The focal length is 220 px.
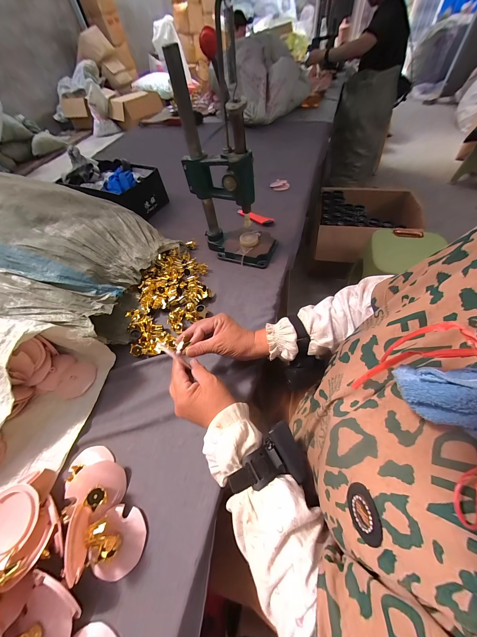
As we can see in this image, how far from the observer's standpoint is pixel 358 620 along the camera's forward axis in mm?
161

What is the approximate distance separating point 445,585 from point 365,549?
6.6 centimetres

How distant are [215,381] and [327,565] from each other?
212 millimetres

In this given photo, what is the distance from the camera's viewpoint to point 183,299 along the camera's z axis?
548 millimetres

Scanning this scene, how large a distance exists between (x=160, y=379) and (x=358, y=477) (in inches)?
14.50

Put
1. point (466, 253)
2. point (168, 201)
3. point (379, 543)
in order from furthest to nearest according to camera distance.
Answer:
point (168, 201) → point (466, 253) → point (379, 543)

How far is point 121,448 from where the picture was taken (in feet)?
1.251

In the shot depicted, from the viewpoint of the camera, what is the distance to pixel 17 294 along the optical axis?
1.507 ft

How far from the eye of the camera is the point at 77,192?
0.640 metres

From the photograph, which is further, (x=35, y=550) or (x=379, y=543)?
(x=35, y=550)

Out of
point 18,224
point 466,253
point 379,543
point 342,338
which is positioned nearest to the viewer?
point 379,543

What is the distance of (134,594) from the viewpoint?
28.2cm

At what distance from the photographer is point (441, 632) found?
121 mm

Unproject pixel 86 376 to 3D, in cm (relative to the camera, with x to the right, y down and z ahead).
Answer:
(-31.6, 12.0, 46.0)

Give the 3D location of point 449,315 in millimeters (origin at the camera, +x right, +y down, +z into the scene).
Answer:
(196, -3, 206)

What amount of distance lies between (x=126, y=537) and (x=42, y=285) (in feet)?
1.653

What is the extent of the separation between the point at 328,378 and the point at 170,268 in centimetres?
48.1

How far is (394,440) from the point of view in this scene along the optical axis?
0.191 metres

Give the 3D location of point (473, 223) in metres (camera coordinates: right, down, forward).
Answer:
(1.661, -0.670, 1.565)

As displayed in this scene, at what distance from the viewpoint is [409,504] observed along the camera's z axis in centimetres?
15.6

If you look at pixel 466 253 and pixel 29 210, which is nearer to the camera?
pixel 466 253

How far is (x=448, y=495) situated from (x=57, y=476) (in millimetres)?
512

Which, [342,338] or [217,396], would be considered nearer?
[217,396]
